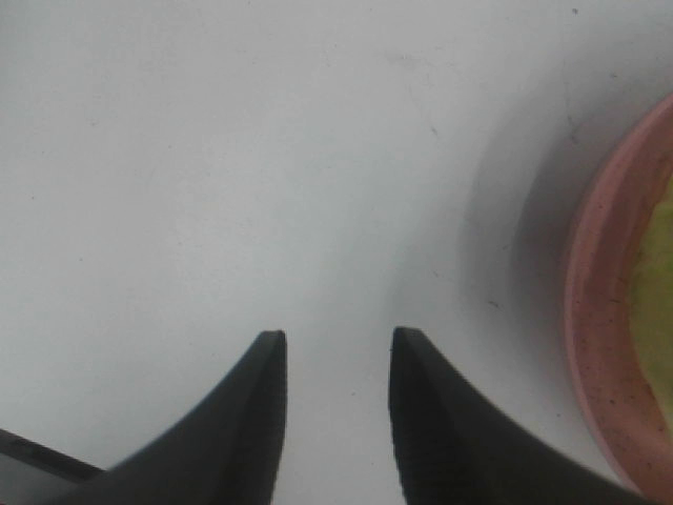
From where this photo was taken, how far away is point x=68, y=130, in metres? Round it. Format: JSON
Answer: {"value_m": 0.25}
From where this photo was taken, how far away is point x=546, y=298, in metres? Round it. Format: JSON
Answer: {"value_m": 0.23}
From where this photo was taken, how far away is point x=183, y=113, in metres? Round it. Format: JSON
Answer: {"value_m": 0.24}
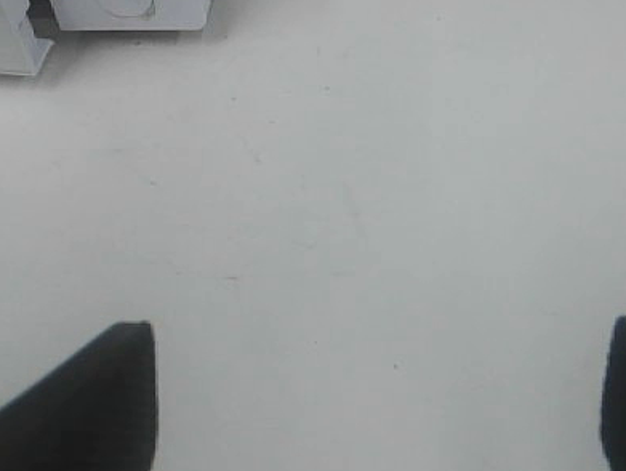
From where this photo was taken, how far away is point x=80, y=29, in metres? Round it. Format: JSON
Answer: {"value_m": 0.52}
From where this photo was taken, how far away is point x=513, y=169, in metres? Round it. Format: JSON
Answer: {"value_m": 0.46}
From where this photo was taken, how far away is point x=210, y=354, in metres? Round it. Format: JSON
Answer: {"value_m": 0.40}
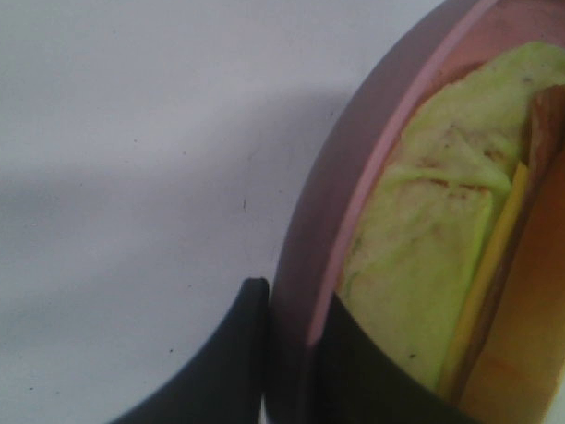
From where this photo was taken, how far away is point x=87, y=286, in metres? Round it. Format: JSON
Answer: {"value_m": 0.24}
From where this photo was taken, how far away is point x=206, y=180, in metres? Round it. Format: JSON
Answer: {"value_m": 0.26}
From where this photo was taken, how far away is point x=295, y=90, in metres? Round it. Format: JSON
Answer: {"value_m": 0.28}
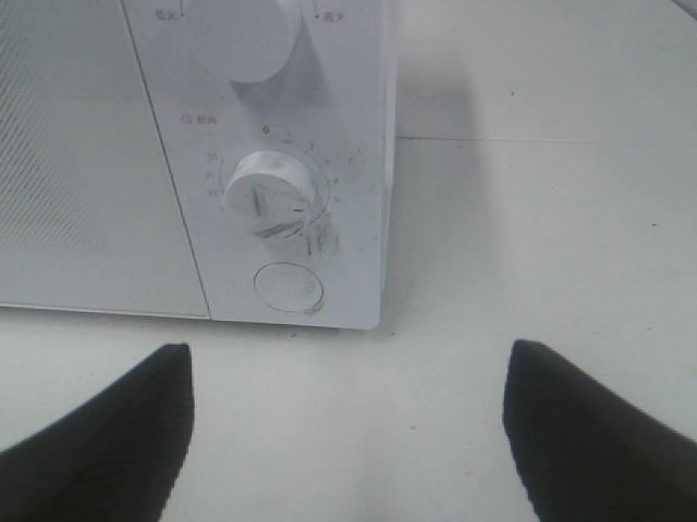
From where this photo was taken, how far away is point x=243, y=323, in metres? Round it. Format: JSON
Answer: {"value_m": 0.32}
From where this photo was taken, how far away is point x=653, y=426, in metres? Round it. Format: JSON
Answer: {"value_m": 0.08}
From where this photo was taken, how far away is point x=170, y=163, in metres? Round it. Format: JSON
Answer: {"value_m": 0.24}
